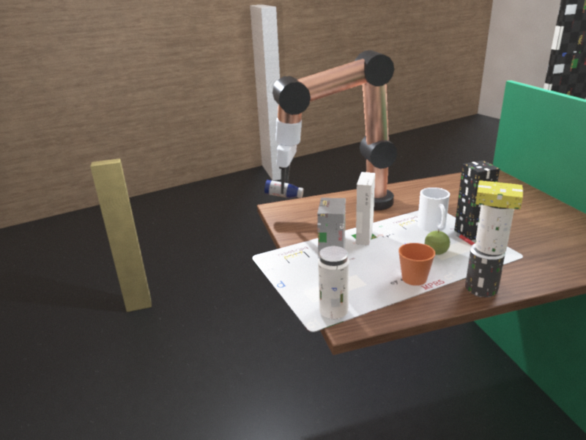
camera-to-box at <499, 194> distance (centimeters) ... 97.7
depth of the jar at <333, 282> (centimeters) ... 99.5
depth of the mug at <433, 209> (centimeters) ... 134.5
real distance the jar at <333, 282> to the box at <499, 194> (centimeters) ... 38.7
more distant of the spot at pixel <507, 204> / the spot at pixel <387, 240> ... spot at pixel <387, 240>
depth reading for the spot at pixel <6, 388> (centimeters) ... 187.5
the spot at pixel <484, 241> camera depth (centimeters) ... 104.1
